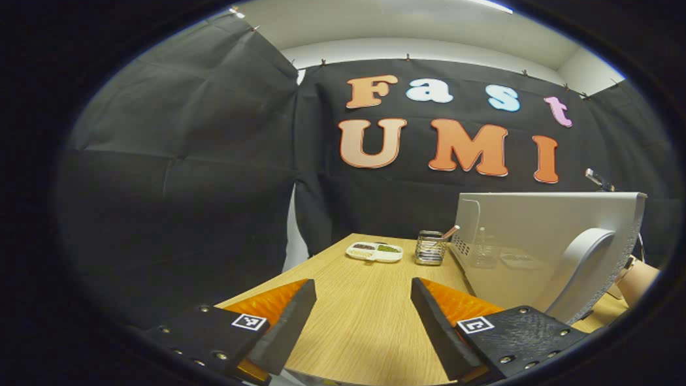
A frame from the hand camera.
does the point at 294,193 sit further than 0.48 m away from the lens
A. Yes B. No
A.
What's nearer the camera in this picture, the point at 203,111 or the point at 392,334?
A. the point at 392,334 B. the point at 203,111
A.
I want the one farther from the camera, the point at 185,213 or the point at 294,146.
A. the point at 185,213 B. the point at 294,146
B.
Estimate how far the point at 294,146 lies from the point at 294,193 in the physical scene.
A. 0.28 m B. 0.19 m C. 0.13 m
A.
How far back from the lens is the point at 327,210?
A. 1.08 m B. 0.57 m
A.
What distance separates the point at 392,334 from the point at 185,213?
A. 0.69 m B. 0.47 m
A.
How far into the scene is the point at 405,224, counting from the camera?
A. 0.90 m B. 0.53 m C. 0.31 m D. 1.55 m
A.
